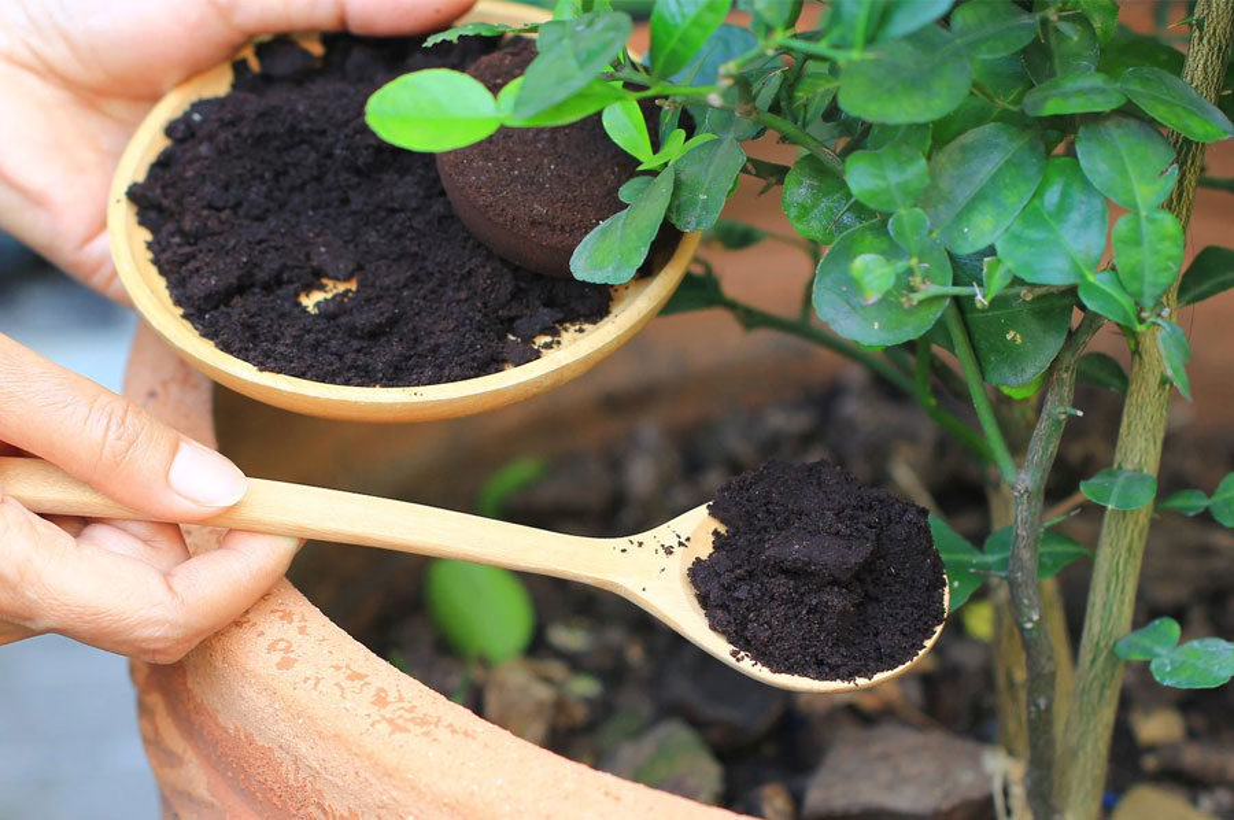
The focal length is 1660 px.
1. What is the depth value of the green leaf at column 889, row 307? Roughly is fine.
41 centimetres.
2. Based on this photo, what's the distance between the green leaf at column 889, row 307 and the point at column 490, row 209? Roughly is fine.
approx 14 centimetres
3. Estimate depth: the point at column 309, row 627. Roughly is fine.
Somewhere near 45 centimetres.
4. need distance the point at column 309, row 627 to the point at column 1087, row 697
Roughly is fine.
That's roughly 22 centimetres.
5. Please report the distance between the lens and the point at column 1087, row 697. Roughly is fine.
Somewhere near 48 centimetres.
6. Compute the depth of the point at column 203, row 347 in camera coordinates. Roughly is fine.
The depth is 49 centimetres.
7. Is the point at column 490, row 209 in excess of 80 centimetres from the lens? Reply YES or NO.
NO
